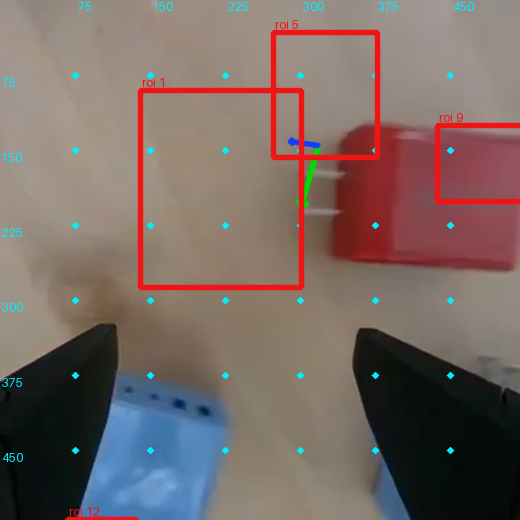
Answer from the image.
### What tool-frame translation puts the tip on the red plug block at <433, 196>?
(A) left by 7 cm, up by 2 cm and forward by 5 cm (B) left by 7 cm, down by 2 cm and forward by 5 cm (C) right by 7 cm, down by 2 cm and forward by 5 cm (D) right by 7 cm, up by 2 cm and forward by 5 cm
(D) right by 7 cm, up by 2 cm and forward by 5 cm

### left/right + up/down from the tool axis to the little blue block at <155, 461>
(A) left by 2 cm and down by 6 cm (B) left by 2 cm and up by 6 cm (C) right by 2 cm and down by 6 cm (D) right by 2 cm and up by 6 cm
(A) left by 2 cm and down by 6 cm

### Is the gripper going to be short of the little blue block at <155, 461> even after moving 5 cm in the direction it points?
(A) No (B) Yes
(A) No

